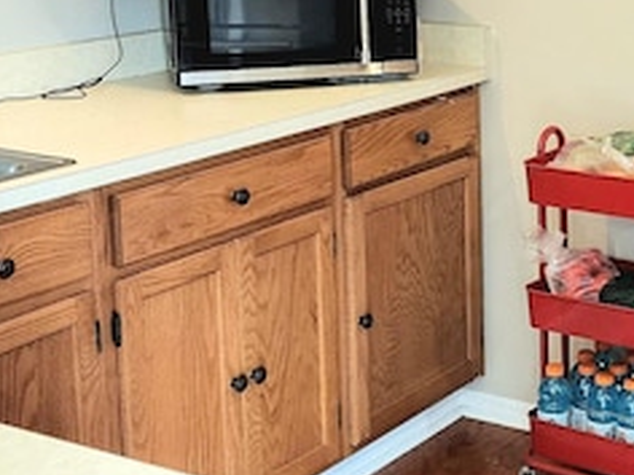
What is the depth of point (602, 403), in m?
3.189
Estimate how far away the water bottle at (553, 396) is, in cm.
327.1
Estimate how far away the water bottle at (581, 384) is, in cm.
324.0
